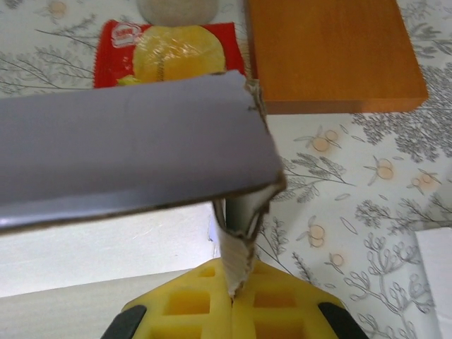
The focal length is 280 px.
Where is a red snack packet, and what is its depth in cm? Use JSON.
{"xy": [126, 42], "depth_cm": 18.3}
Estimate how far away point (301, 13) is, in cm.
20.4
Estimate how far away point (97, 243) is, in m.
0.146
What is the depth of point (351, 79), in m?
0.189
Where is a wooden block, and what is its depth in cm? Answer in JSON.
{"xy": [327, 56], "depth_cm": 19.3}
